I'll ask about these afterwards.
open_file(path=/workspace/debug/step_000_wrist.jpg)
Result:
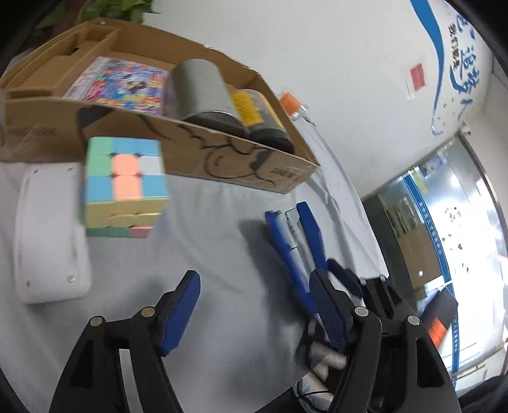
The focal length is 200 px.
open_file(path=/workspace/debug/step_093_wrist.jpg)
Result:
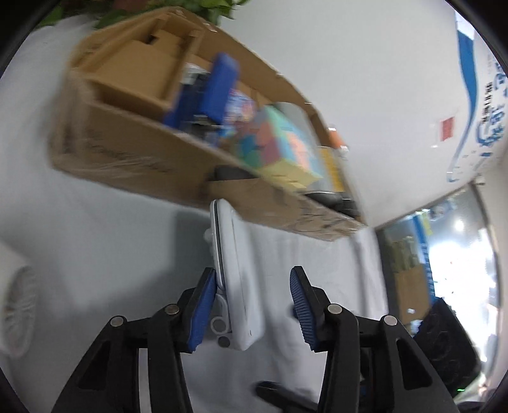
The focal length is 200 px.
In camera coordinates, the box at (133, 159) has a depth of 0.118 m.
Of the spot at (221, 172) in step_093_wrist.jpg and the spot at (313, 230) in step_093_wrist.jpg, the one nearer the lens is the spot at (221, 172) in step_093_wrist.jpg.
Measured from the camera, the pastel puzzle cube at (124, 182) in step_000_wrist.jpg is 0.097 m away.
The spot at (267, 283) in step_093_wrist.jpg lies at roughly 0.244 m from the camera.
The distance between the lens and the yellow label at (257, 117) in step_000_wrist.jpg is 0.210 m.
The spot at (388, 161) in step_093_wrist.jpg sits 0.970 m from the camera.
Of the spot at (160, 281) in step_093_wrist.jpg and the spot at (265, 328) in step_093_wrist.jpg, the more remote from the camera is the spot at (265, 328) in step_093_wrist.jpg.
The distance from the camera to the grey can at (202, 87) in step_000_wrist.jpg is 0.166 m.
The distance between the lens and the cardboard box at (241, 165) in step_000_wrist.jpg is 0.212 m.
